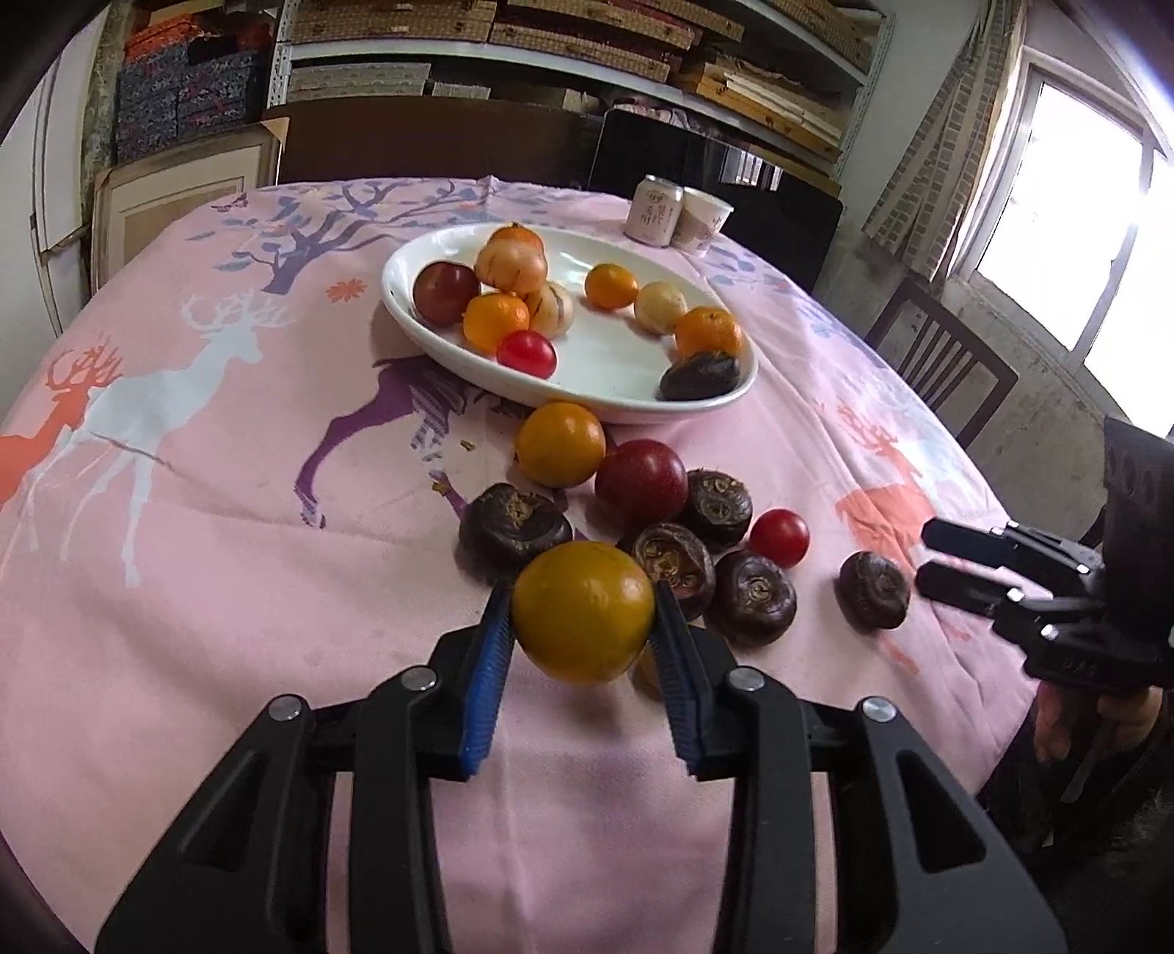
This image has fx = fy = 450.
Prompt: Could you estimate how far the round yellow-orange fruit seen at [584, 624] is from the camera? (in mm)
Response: 100 mm

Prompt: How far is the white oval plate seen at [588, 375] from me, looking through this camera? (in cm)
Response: 26.0 cm

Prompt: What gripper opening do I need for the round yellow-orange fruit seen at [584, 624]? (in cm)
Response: 3.6 cm

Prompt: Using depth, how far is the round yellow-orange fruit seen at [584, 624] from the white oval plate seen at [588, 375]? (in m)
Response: 0.187 m

